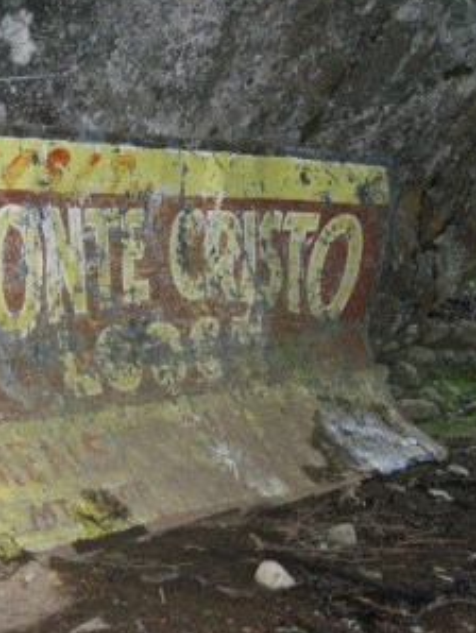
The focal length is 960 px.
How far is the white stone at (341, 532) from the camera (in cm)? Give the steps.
Endpoints: (326, 535), (357, 535)
Real size ≈ 8.7 cm
Size in the image = 357 - 326 = 31 px
Depth = focal length · real size / size in the image = 960 · 8.7 / 31 = 269.4 cm
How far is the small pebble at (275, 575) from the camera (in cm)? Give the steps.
Endpoints: (254, 580), (295, 580)
Real size ≈ 10.1 cm
Size in the image = 295 - 254 = 41 px
Depth = focal length · real size / size in the image = 960 · 10.1 / 41 = 236.5 cm
